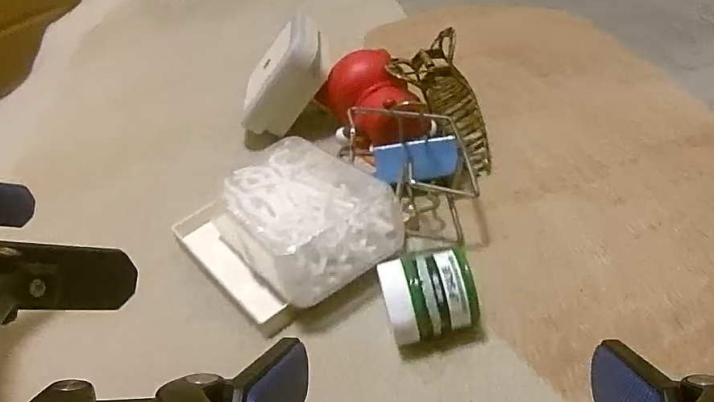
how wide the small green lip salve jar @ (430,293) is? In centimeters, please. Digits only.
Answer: 3.2
